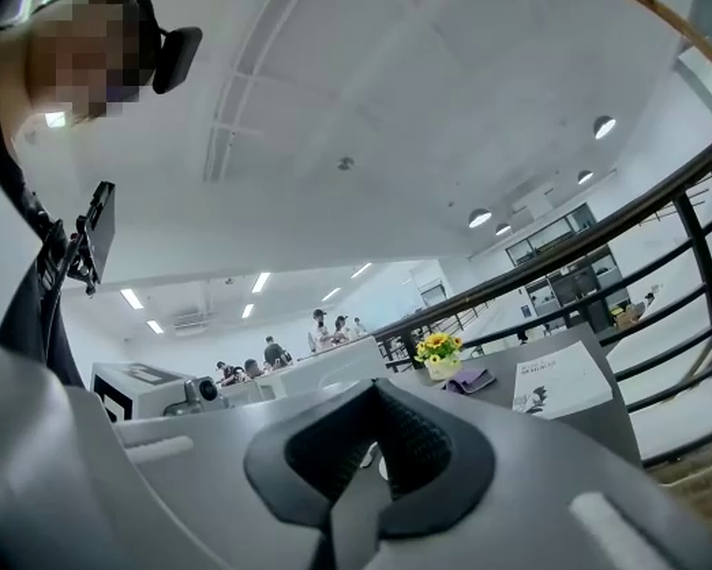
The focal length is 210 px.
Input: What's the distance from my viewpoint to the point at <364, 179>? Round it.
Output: ~3.4 m.
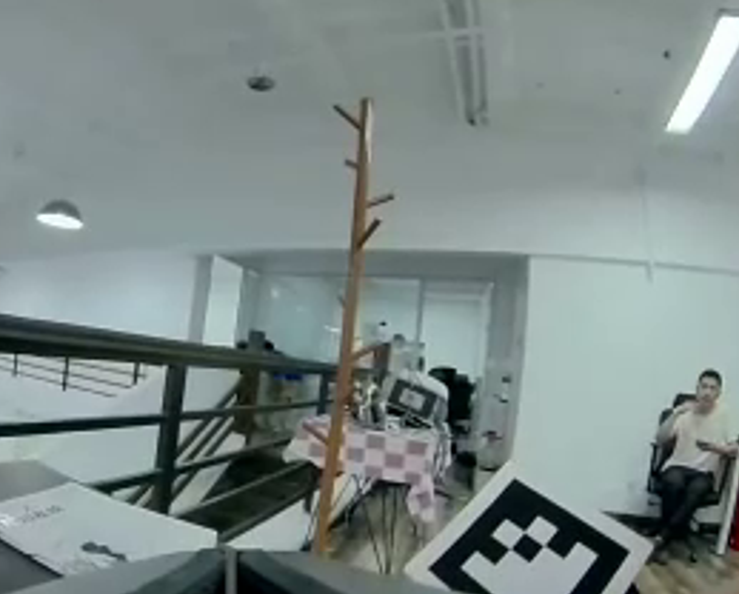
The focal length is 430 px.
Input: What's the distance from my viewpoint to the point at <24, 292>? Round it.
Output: ~4.7 m.
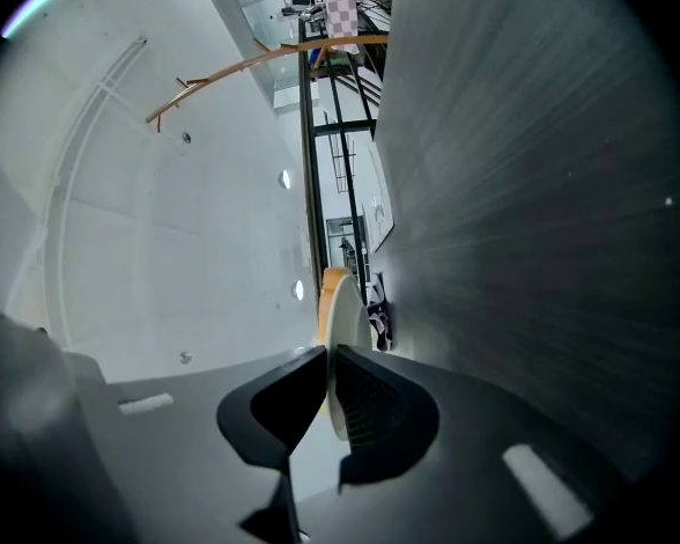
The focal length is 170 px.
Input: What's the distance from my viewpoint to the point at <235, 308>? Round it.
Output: ~3.5 m.
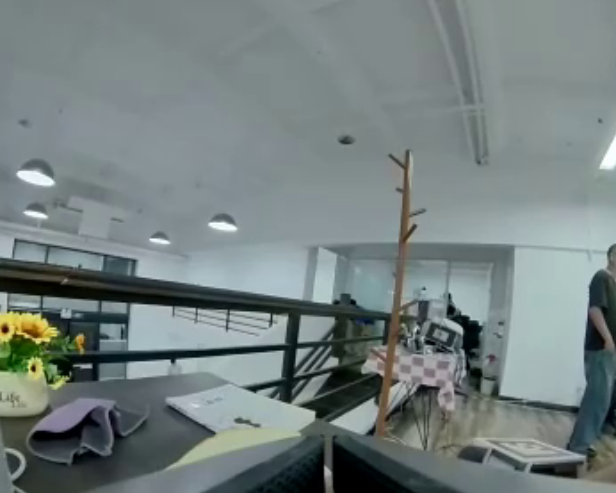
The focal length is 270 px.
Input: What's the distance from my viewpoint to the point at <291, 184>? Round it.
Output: ~5.4 m.
